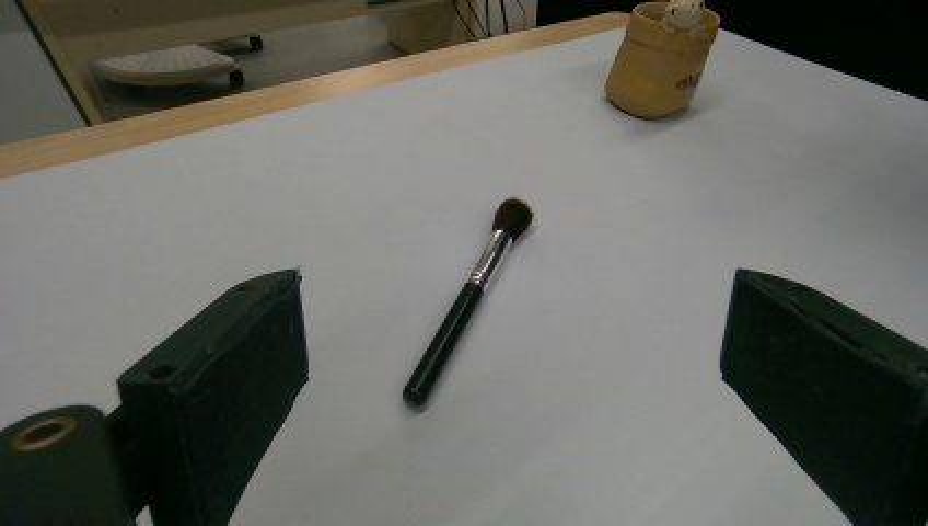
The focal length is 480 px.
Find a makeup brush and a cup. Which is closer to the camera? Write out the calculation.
Makeup brush: at (471, 299), depth: about 25.2 cm
Cup: at (662, 62), depth: about 39.2 cm
Comparison: 25.2 < 39.2
Closer to the camera: makeup brush
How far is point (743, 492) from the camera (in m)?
0.195
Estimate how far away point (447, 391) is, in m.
0.224
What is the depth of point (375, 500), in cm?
18.7
